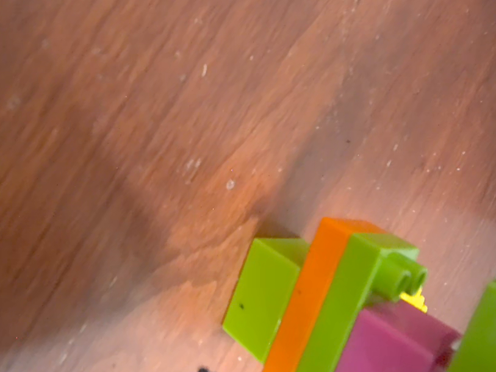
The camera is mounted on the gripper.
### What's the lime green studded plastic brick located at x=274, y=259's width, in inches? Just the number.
0.7

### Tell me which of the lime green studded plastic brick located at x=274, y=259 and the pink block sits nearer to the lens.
pink block

